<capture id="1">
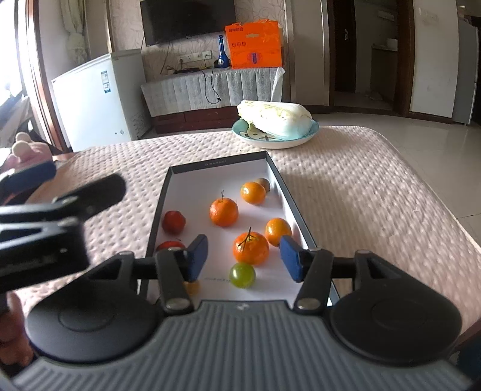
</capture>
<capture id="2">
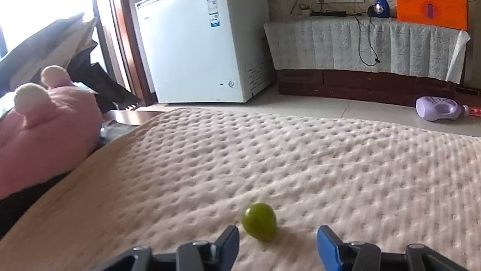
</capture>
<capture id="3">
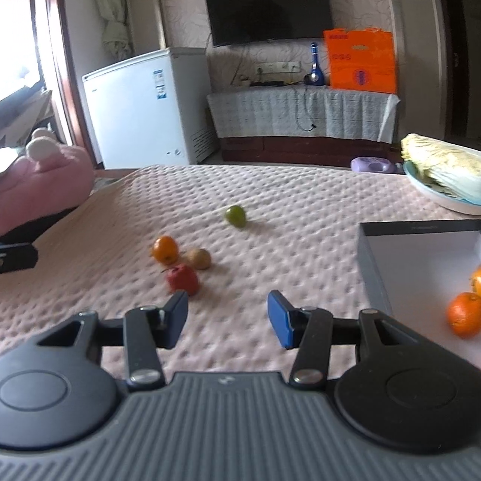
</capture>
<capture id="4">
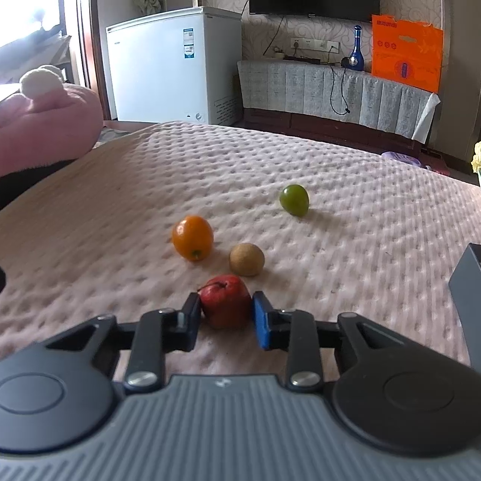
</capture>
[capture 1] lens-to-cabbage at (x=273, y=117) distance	18.3 inches
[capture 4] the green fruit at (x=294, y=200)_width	1.2 inches
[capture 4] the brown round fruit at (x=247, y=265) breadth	1.0 inches
